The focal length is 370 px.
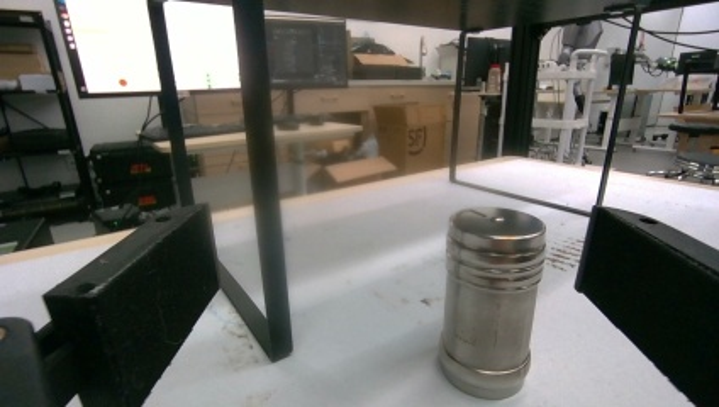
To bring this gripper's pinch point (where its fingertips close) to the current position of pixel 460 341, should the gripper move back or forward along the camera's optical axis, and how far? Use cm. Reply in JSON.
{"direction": "forward", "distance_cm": 5.3}

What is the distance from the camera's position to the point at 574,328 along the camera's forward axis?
0.21m

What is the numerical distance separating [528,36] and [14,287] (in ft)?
5.32

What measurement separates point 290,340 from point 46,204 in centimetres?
267.9

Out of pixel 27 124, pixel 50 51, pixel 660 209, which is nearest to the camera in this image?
pixel 660 209

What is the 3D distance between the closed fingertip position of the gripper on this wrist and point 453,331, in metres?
0.08

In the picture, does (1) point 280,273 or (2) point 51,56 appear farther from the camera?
(2) point 51,56

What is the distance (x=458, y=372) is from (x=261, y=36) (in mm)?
169

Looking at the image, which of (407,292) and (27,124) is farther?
(27,124)

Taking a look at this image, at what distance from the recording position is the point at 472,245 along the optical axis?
0.490ft

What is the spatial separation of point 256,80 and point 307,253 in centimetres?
19.2

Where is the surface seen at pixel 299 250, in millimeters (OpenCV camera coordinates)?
(-54, 40, 325)

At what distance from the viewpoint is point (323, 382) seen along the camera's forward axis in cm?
17.9

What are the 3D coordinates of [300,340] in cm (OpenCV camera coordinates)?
(-3.4, 7.7, 20.9)

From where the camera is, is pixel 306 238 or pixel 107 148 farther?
pixel 107 148

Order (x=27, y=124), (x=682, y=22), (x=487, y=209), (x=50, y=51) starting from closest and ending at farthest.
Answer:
(x=487, y=209) → (x=50, y=51) → (x=27, y=124) → (x=682, y=22)

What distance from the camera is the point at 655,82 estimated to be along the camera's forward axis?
14.812 feet

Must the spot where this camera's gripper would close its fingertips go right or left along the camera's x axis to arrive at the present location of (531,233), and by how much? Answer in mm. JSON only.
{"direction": "right", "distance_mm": 59}

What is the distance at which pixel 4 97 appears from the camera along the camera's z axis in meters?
2.25

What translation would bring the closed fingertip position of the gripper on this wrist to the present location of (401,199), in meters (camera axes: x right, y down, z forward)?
(0.041, -0.014, 0.348)

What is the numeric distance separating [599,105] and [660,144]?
836mm

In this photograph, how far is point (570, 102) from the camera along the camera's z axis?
270.3cm

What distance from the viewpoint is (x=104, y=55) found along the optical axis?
50.73 inches

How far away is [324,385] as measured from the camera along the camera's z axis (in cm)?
17.7

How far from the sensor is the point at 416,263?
0.968ft

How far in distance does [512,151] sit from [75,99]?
8.968ft

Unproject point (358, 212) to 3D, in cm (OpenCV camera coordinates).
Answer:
(-0.2, 1.0, 41.7)
